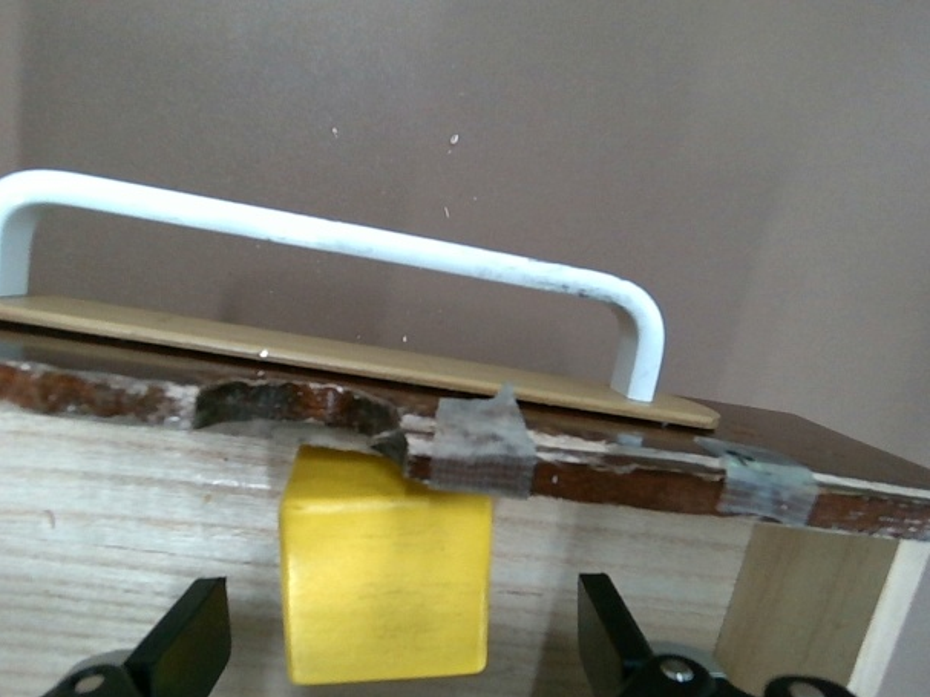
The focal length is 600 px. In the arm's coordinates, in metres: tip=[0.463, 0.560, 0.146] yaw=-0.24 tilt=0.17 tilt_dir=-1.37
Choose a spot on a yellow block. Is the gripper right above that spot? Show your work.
Yellow block: pixel (385, 562)
Going straight down, the gripper lands at: (404, 585)
Gap right in the picture ≈ -0.004 m
Gap up in the picture ≈ 0.027 m
Picture right, in the arm's axes = (cos(yaw), sin(yaw)) = (cos(-0.24), sin(-0.24)) = (0.971, -0.238)
Picture up, in the arm's axes = (-sin(yaw), cos(yaw)) = (0.238, 0.971)
Move = gap right · picture right + gap up · picture up = -0.004 · (0.971, -0.238) + 0.027 · (0.238, 0.971) = (0.003, 0.027) m
Goal = tip + move = (0.463, 0.560) + (0.003, 0.027) = (0.466, 0.587) m
Length of the move = √(0.003² + 0.027²) = 0.027 m
Lined up (within 0.02 m)? 0.027 ≥ 0.02, so no
